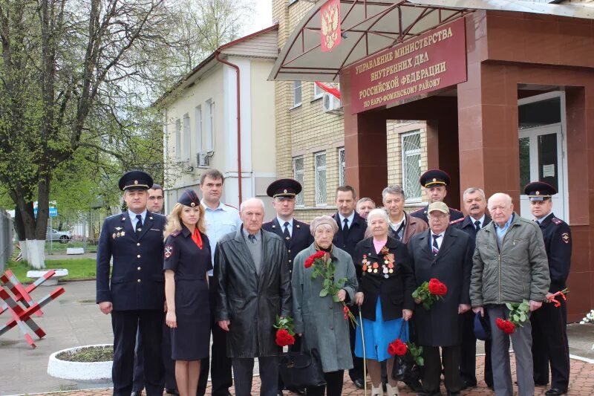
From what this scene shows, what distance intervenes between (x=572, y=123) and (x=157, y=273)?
576cm

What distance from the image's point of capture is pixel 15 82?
19375mm

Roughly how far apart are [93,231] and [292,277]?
136 feet

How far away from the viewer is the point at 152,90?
807 inches

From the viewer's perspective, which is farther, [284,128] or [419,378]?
[284,128]

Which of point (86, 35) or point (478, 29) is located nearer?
point (478, 29)

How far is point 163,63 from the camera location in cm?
2052

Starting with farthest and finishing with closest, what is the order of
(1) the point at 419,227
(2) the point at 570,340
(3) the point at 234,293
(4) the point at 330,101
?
(4) the point at 330,101 → (2) the point at 570,340 → (1) the point at 419,227 → (3) the point at 234,293

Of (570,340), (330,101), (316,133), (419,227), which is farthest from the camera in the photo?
(316,133)

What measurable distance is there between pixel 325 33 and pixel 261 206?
4.50 m

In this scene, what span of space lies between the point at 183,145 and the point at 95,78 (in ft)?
27.9

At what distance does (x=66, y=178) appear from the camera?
23.4 meters

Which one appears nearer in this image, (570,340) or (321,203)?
(570,340)

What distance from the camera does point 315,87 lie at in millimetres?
19375

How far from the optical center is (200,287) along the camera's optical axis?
5.37m

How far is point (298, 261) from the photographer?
18.5 ft

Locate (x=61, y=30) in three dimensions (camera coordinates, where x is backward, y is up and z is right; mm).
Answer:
(-19719, 4748, -6649)

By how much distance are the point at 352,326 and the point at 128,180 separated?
2291 millimetres

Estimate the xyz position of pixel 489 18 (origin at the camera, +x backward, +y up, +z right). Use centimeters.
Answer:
(-803, 207, 222)

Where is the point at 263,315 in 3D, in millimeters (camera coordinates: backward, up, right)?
(-5305, -893, -257)

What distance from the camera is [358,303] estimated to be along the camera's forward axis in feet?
18.6

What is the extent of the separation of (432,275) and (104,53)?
663 inches

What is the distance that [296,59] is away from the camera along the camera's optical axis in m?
11.0
